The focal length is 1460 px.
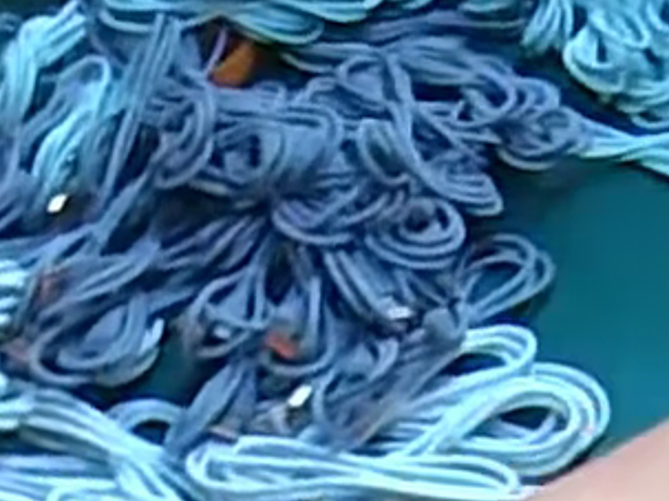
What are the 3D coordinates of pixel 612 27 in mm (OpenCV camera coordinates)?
(133, -106, 687)

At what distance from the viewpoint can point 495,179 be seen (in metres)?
0.616

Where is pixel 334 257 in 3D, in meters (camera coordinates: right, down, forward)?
(0.000, 0.002, 0.539)

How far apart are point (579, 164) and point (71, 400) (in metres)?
0.252

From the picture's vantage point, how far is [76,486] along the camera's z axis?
511mm

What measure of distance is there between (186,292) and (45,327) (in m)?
0.058

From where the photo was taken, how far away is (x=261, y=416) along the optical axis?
52.6cm

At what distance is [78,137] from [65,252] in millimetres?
60

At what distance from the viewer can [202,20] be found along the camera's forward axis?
0.711 metres

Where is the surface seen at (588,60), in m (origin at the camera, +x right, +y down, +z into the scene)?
(0.120, -0.090, 0.684)

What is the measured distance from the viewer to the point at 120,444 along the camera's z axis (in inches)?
20.50

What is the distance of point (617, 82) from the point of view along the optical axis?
68.2 cm

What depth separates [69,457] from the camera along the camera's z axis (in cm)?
52.7

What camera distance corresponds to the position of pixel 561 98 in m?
0.664

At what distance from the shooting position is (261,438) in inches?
20.20
